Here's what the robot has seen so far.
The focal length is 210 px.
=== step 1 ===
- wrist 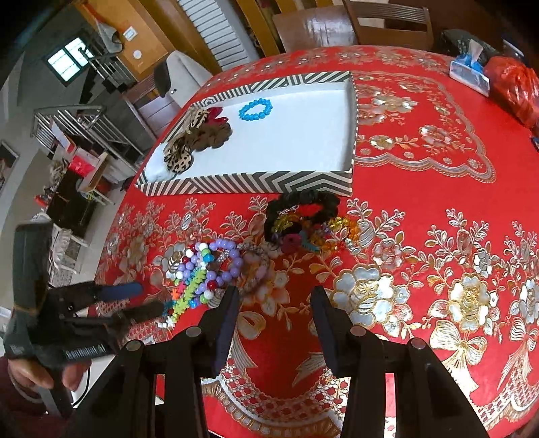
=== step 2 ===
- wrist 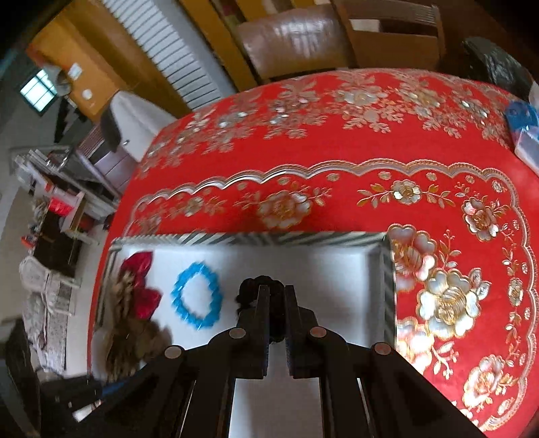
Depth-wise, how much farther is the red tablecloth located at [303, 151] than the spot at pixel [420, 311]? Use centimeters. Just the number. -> 9.9
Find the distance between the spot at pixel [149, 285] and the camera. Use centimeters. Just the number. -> 21.7
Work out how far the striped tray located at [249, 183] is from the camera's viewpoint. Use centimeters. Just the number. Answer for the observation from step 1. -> 20.7
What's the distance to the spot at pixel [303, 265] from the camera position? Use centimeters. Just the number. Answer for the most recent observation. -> 16.1
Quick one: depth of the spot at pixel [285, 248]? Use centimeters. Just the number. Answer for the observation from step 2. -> 15.9
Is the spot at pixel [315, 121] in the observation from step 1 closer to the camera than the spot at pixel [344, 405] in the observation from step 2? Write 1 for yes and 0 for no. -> 0
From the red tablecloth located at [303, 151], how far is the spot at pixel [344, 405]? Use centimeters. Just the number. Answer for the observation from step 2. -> 22.8
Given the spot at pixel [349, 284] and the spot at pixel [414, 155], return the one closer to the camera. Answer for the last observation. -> spot at pixel [349, 284]
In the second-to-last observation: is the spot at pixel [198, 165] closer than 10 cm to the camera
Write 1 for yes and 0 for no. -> 0
